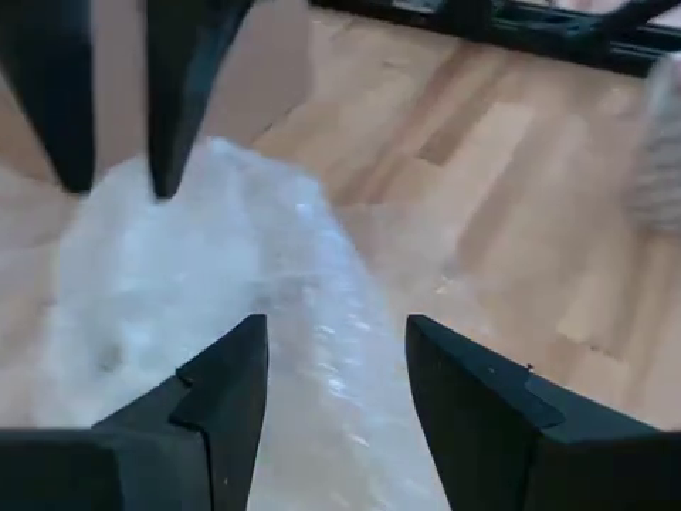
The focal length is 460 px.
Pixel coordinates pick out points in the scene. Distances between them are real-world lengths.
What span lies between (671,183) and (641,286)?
7.2cm

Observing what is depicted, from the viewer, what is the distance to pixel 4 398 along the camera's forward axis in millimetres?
290

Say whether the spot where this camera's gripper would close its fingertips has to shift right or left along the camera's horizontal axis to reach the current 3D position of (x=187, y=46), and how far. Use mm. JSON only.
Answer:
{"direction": "left", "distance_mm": 42}

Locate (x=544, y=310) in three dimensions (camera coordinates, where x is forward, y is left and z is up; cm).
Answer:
(32.9, -13.9, -3.8)

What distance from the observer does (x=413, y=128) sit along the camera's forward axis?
1.491 ft

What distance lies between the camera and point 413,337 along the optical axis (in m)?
0.104

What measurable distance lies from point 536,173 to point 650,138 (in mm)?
86

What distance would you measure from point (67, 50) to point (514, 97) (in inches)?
17.35

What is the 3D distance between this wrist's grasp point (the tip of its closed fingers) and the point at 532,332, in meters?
0.247

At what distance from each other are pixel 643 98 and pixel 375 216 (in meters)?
0.302

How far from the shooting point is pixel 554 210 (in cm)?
38.4

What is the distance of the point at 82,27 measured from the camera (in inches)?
5.69

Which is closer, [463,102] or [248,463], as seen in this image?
[248,463]

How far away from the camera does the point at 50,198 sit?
1.333 feet

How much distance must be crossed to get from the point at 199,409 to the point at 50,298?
347 mm

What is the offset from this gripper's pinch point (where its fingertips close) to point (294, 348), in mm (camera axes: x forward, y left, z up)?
(195, 31, -42)

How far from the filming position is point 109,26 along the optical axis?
0.280 metres

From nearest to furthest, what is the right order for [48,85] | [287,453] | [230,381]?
[230,381] → [48,85] → [287,453]

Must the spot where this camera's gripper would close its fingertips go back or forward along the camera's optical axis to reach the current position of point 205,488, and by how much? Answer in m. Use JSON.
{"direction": "back", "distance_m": 0.053}

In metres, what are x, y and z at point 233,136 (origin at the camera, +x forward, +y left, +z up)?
(0.428, 0.102, 0.112)

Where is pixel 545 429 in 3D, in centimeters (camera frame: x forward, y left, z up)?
(6.1, -2.6, -2.2)

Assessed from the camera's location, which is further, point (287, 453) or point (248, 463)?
point (287, 453)

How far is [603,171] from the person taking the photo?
41.1 centimetres

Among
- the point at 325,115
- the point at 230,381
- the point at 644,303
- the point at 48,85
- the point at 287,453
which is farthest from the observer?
the point at 325,115

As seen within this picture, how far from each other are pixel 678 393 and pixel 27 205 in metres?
0.522

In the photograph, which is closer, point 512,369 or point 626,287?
point 512,369

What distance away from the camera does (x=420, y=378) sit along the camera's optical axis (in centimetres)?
9.8
